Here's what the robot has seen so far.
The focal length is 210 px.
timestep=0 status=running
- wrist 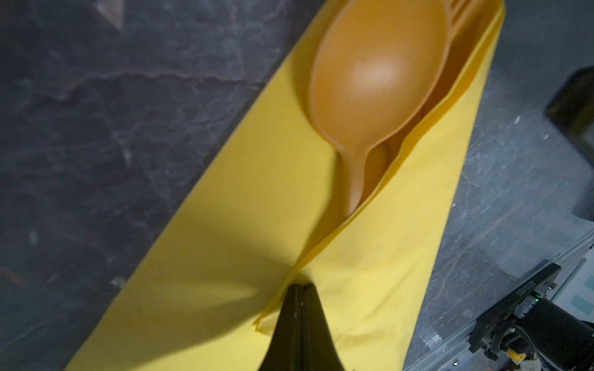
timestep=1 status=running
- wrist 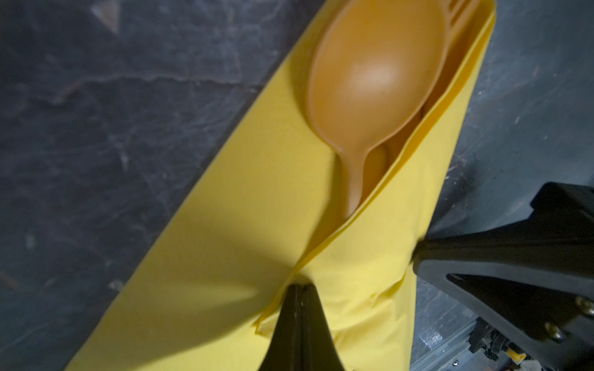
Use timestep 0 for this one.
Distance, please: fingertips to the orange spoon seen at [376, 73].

89 mm

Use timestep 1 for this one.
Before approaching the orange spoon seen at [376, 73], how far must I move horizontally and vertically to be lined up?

right: 22 mm and up: 86 mm

